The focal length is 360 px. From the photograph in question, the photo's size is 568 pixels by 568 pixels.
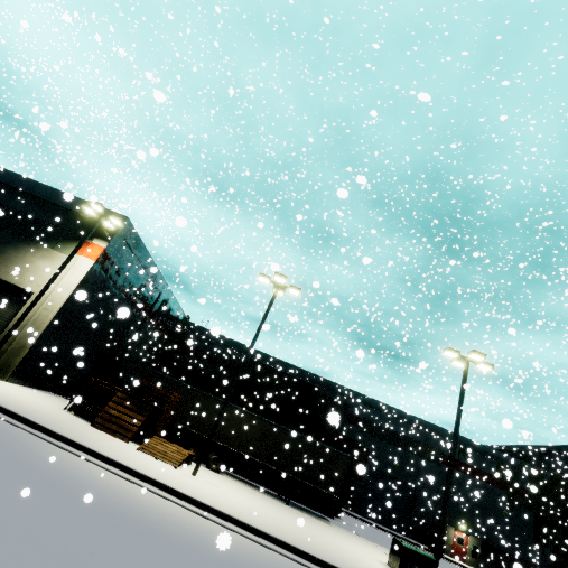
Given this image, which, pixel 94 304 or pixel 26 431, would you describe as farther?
pixel 94 304

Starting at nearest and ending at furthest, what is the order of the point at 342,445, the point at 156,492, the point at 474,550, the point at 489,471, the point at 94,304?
1. the point at 156,492
2. the point at 94,304
3. the point at 342,445
4. the point at 474,550
5. the point at 489,471

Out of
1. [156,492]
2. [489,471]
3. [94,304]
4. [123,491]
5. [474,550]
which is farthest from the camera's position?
[489,471]

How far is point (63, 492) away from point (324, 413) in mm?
26217

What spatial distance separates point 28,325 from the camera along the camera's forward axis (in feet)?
65.7

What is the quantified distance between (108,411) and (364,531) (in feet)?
69.6

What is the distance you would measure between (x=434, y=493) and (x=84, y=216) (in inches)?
1607

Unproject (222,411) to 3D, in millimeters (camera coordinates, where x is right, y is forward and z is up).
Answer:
(-2857, 17277, -5888)

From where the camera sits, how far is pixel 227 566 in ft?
27.4

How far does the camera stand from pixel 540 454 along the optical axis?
161ft

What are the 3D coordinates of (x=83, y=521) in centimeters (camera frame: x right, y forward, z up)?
(-381, 727, -449)

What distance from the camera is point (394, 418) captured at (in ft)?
133

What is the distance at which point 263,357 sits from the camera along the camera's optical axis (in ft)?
138

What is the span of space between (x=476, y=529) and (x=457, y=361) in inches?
1109

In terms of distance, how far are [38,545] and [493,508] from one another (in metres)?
44.6

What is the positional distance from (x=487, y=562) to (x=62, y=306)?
4352cm

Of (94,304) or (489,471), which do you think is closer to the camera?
(94,304)

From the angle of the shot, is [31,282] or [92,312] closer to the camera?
[31,282]

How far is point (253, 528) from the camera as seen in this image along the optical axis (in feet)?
38.6

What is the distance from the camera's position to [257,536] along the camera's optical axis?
11.7 m

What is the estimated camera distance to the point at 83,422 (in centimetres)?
1703

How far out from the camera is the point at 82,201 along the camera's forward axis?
76.3ft

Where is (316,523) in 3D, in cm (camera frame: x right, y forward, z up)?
(163, 1860, -1176)
